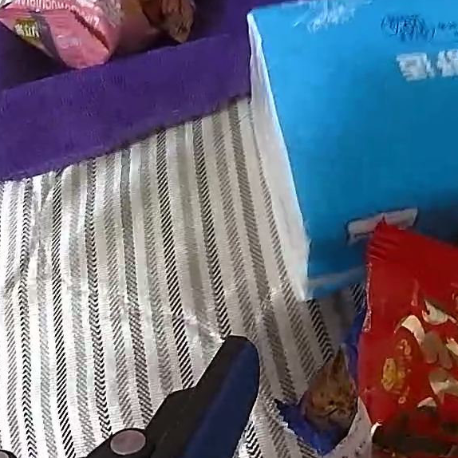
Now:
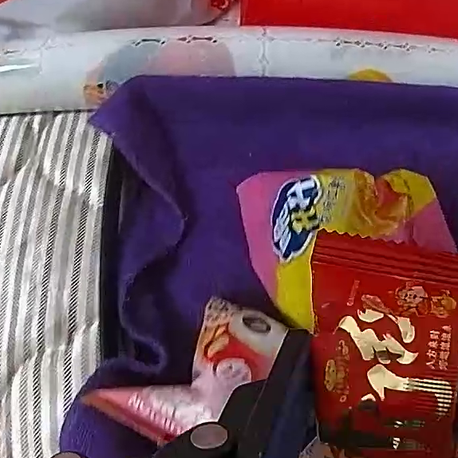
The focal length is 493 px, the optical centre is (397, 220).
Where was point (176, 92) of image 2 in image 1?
out of view
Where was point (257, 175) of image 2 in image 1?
out of view
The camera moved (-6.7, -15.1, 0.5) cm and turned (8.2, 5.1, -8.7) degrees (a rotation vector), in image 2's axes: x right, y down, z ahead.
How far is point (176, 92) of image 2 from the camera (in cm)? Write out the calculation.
Same point in image 1: out of view, so can't triangulate
Depth by eye ≈ 22.8 cm
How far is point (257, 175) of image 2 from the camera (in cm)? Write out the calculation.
Same point in image 1: out of view, so can't triangulate
Depth by eye ≈ 24.0 cm
